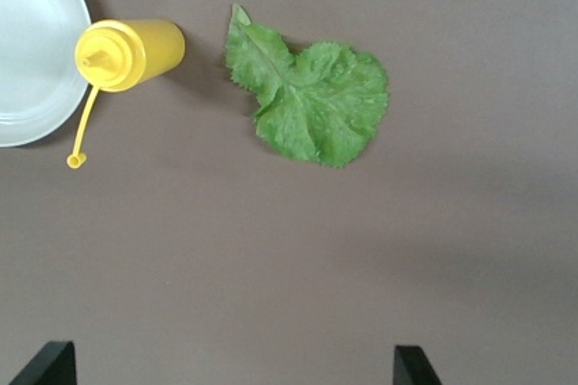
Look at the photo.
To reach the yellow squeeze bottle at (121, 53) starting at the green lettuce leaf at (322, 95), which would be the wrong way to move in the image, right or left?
right
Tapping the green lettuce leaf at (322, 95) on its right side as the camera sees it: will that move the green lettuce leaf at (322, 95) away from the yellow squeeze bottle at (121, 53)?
no
